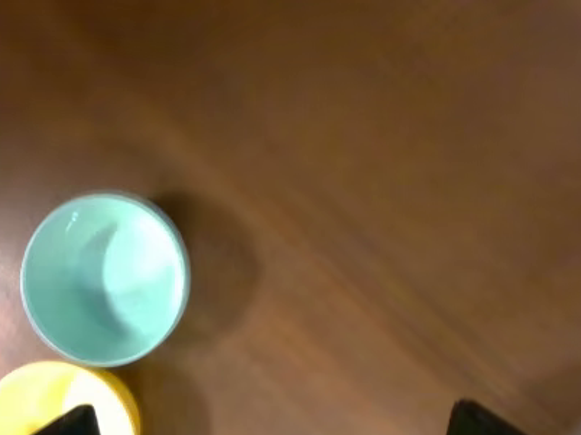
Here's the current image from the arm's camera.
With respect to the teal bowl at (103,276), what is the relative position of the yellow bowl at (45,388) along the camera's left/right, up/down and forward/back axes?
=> 44 mm left; 89 mm down; 7 mm back
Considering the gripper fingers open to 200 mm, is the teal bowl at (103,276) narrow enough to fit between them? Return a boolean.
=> True
